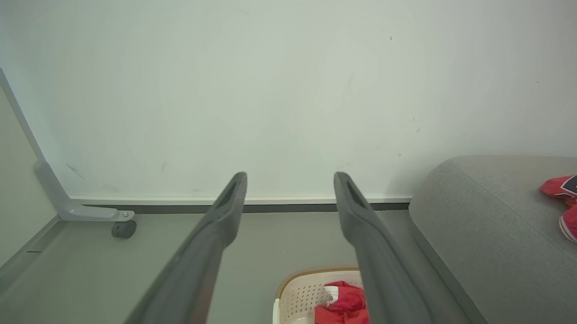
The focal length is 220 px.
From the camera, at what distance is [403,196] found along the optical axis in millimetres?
822

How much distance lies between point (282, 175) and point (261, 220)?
0.595 ft

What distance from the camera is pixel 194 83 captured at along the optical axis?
0.53 meters

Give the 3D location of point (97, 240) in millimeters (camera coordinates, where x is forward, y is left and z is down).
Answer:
(618, 579, 202)

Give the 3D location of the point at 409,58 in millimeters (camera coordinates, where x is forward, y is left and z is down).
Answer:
(555, -314, -301)

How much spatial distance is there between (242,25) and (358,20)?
0.27 metres

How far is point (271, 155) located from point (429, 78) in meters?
0.50

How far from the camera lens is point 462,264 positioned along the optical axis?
499mm

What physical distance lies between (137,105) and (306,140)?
1.514ft

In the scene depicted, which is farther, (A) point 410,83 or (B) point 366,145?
(B) point 366,145

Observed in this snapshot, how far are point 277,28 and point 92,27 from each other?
16.07 inches

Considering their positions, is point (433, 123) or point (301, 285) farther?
point (433, 123)

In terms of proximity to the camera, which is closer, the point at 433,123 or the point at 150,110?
the point at 150,110

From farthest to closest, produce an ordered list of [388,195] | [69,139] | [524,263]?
1. [388,195]
2. [69,139]
3. [524,263]

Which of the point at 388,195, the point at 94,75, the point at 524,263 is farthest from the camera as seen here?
the point at 388,195

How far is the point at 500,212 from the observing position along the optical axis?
444 millimetres

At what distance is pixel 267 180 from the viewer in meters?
0.71

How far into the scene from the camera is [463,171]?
544 millimetres

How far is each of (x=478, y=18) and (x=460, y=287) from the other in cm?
68.0

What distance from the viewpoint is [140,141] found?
590mm

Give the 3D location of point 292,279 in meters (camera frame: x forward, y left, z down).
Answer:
(0.454, -0.006, 0.226)

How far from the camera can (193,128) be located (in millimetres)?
589

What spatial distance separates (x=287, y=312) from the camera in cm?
47.5
